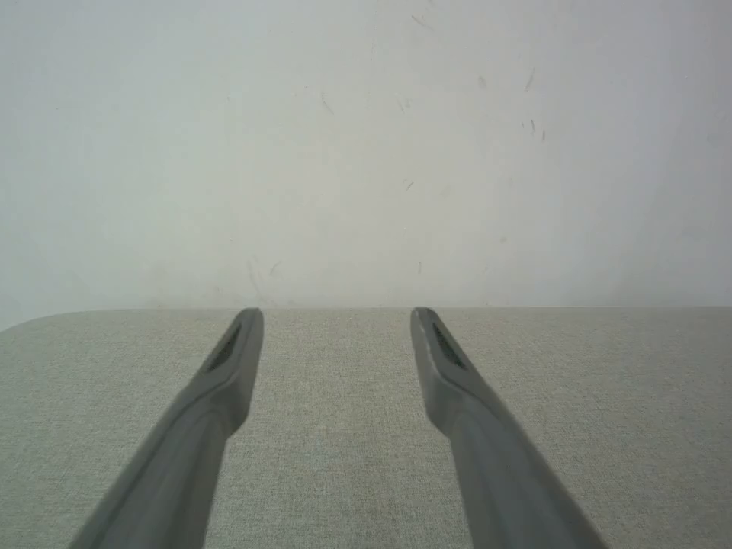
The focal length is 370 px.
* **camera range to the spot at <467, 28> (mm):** 467
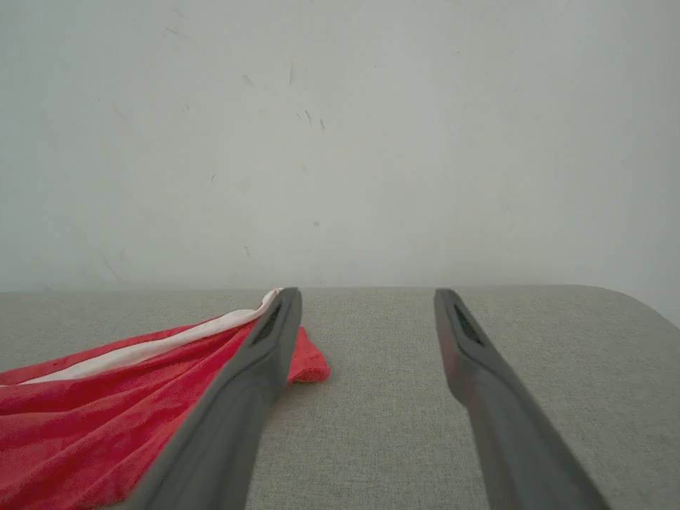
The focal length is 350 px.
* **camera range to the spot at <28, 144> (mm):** 558
